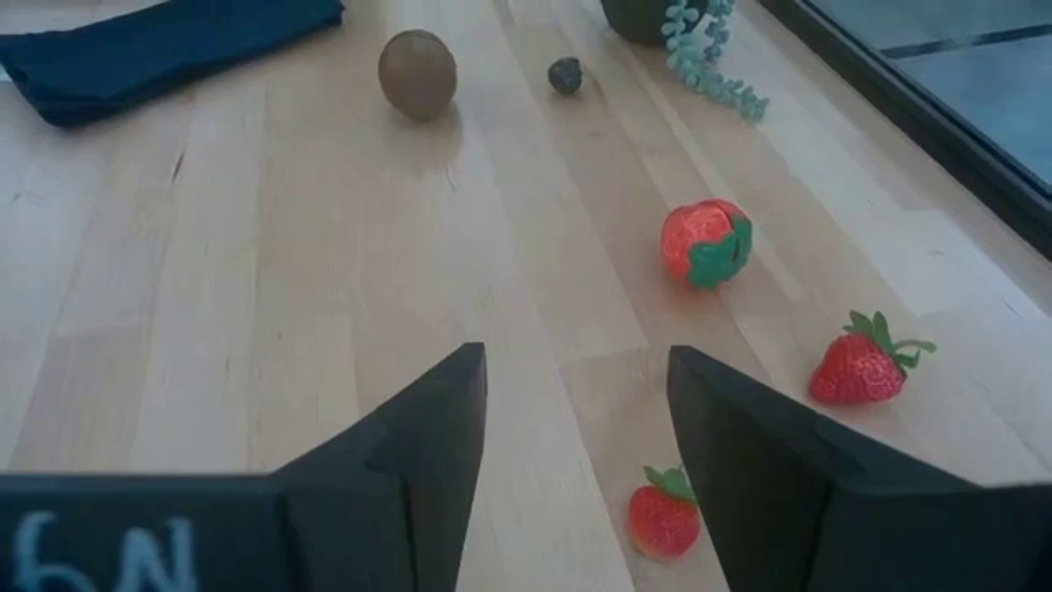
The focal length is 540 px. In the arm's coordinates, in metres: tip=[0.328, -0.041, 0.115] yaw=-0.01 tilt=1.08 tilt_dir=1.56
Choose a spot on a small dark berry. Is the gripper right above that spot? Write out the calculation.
Small dark berry: pixel (564, 73)
Going straight down, the gripper lands at: (549, 559)
Error right in the picture ≈ 0.016 m
Error up in the picture ≈ 0.308 m
Picture right, in the arm's axes = (cos(yaw), sin(yaw)) = (cos(-0.01), sin(-0.01)) = (1.000, -0.010)
Picture up, in the arm's axes = (-sin(yaw), cos(yaw)) = (0.010, 1.000)
Move = error right * picture right + error up * picture up = 0.016 * (1.000, -0.010) + 0.308 * (0.010, 1.000) = (0.019, 0.308) m
Target = tip + move = (0.328, -0.041) + (0.019, 0.308) = (0.347, 0.267) m
Distance to move = sqrt(0.019^2 + 0.308^2) = 0.309 m
Lined up (within 0.02 m)? 0.309 >= 0.02, so no
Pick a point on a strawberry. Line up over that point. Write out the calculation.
Strawberry: pixel (860, 375)
Going straight down, the gripper lands at: (549, 559)
Error right in the picture ≈ 0.133 m
Error up in the picture ≈ 0.067 m
Picture right, in the arm's axes = (cos(yaw), sin(yaw)) = (cos(-0.01), sin(-0.01)) = (1.000, -0.010)
Picture up, in the arm's axes = (-sin(yaw), cos(yaw)) = (0.010, 1.000)
Move = error right * picture right + error up * picture up = 0.133 * (1.000, -0.010) + 0.067 * (0.010, 1.000) = (0.134, 0.066) m
Target = tip + move = (0.328, -0.041) + (0.134, 0.066) = (0.462, 0.025) m
Distance to move = sqrt(0.134^2 + 0.066^2) = 0.149 m
Lined up before the move (within 0.02 m)? 0.149 >= 0.02, so no
